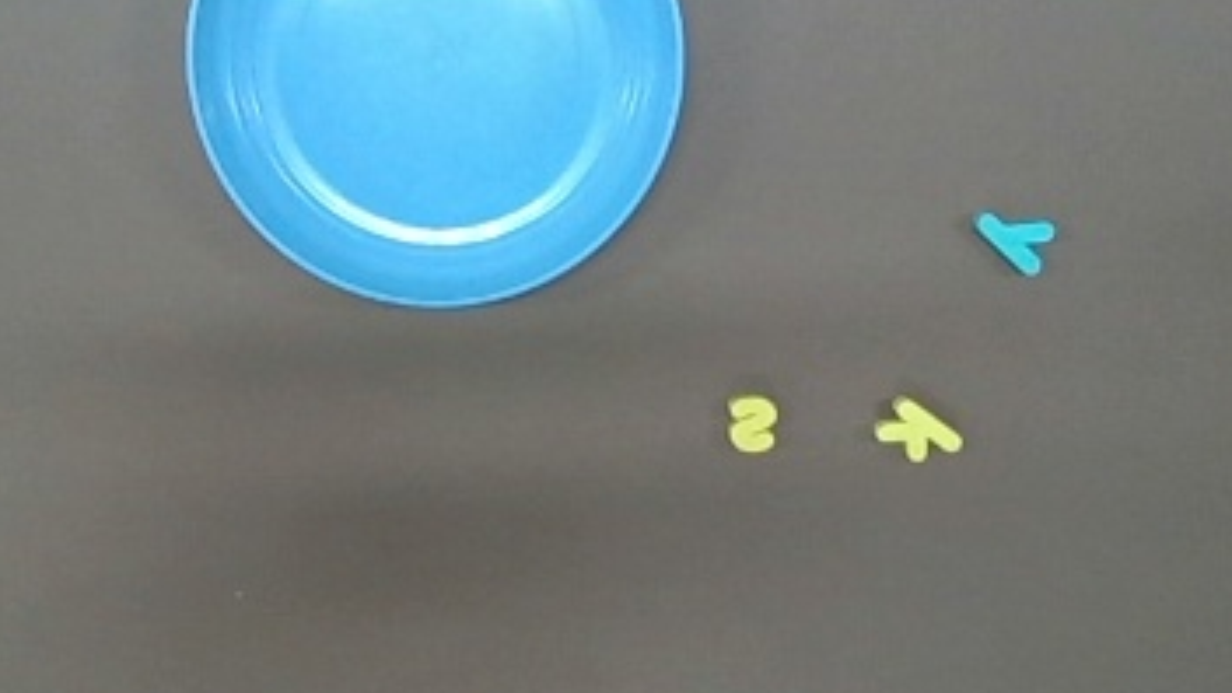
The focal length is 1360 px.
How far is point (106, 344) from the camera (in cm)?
58.6
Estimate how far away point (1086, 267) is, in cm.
57.6
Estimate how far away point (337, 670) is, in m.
0.611
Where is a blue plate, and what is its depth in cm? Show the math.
Position in the image: (435, 54)
Opposite edges: (187, 57), (684, 57)
Apparent size = 684 - 187 = 497 px
Actual size: about 19.8 cm
Depth = focal length * actual size / apparent size = 1360 * 19.8 / 497 = 54.2 cm
